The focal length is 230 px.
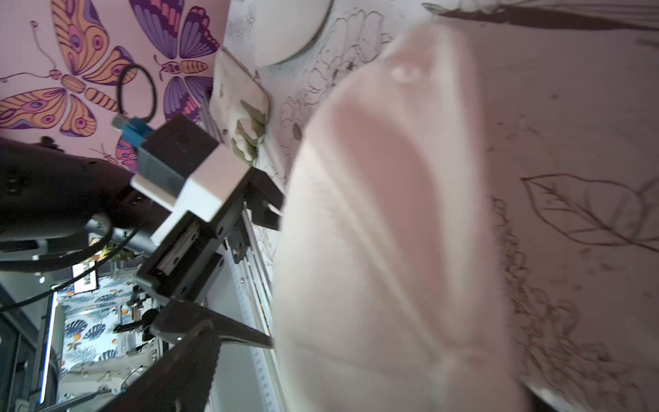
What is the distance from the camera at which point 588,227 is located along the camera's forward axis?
9.9cm

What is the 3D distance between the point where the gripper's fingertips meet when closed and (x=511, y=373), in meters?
0.108

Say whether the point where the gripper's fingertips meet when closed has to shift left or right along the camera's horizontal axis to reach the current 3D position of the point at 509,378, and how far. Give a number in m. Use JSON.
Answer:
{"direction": "right", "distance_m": 0.051}

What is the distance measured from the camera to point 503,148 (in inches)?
4.75

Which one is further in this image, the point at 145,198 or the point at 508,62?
the point at 145,198

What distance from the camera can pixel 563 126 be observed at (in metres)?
0.103

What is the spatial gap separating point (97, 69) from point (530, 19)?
679mm

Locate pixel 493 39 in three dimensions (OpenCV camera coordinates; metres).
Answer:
(0.089, -0.080, 0.122)

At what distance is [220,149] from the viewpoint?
5.05 inches

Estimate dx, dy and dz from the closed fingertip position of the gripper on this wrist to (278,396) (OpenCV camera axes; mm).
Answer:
(-65, 206, 232)

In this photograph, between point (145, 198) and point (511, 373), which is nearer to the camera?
point (511, 373)

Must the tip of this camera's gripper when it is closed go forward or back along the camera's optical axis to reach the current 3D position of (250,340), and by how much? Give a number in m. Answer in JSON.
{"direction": "forward", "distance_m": 0.063}

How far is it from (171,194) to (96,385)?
1.136 metres

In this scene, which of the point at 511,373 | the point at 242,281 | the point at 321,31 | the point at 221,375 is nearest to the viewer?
the point at 511,373

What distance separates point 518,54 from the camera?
11.4 cm

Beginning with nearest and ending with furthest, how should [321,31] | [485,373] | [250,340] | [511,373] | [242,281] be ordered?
[485,373] → [511,373] → [250,340] → [321,31] → [242,281]

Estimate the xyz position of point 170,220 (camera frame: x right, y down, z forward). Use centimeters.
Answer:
(-10.0, 1.1, 15.1)

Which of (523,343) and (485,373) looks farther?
(523,343)

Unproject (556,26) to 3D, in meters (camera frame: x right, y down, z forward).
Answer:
(0.105, -0.073, 0.104)

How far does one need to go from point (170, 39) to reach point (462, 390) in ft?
2.166

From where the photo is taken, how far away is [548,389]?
0.111 m

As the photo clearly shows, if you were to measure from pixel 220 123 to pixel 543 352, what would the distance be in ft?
1.711

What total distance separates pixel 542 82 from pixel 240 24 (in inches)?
16.73

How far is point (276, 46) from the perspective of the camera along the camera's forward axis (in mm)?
289

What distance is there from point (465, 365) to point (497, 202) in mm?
83

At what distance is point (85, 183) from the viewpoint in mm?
160

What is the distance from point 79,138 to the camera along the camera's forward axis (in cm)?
53.8
